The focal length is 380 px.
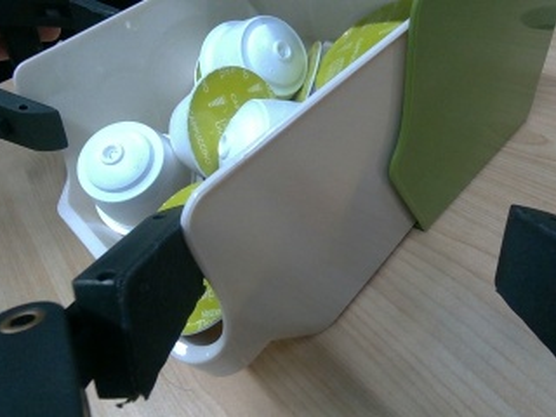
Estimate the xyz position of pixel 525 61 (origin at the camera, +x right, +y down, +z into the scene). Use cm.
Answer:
(12.9, -7.7, 18.5)

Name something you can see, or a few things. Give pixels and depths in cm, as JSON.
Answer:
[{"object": "wall", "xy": [292, 216], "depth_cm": 10.6}]

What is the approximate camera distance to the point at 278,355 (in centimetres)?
17.1

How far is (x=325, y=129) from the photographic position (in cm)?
10.0

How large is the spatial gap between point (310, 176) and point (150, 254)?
0.164ft

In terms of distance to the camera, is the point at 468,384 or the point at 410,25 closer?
the point at 410,25

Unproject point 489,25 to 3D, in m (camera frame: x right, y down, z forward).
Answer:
(0.084, -0.074, 0.143)

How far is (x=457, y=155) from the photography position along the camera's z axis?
0.18 m

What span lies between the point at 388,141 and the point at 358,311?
0.08m

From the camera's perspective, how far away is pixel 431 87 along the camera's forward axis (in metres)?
0.14

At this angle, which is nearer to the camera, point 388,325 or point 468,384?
point 468,384

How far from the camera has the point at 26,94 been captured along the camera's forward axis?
17.2cm

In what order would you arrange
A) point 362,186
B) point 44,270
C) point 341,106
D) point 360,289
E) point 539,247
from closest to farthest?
1. point 539,247
2. point 341,106
3. point 362,186
4. point 360,289
5. point 44,270

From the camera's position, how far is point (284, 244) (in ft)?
0.36

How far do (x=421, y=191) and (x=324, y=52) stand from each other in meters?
0.08

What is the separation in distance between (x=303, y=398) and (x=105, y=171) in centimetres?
12.8

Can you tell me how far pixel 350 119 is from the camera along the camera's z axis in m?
0.10

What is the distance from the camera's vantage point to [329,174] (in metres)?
0.11
